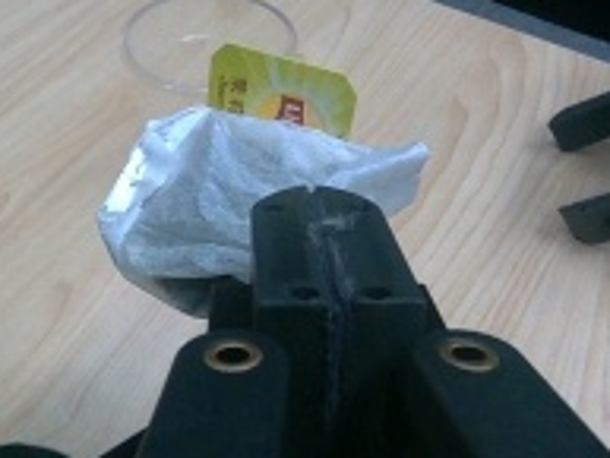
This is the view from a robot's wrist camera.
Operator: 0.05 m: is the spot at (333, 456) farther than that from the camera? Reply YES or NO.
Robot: YES
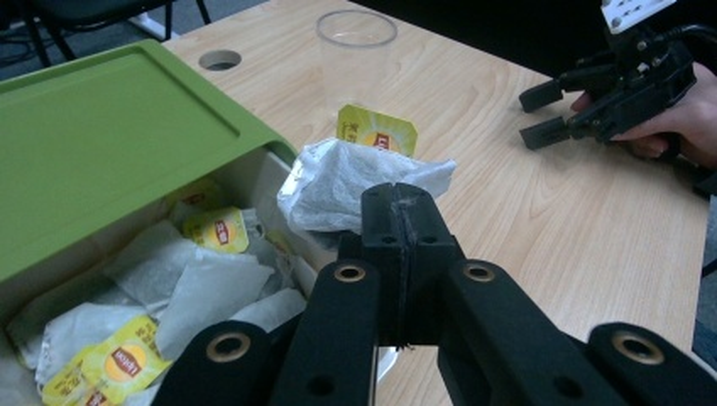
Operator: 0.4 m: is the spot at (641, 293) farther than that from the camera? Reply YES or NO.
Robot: NO
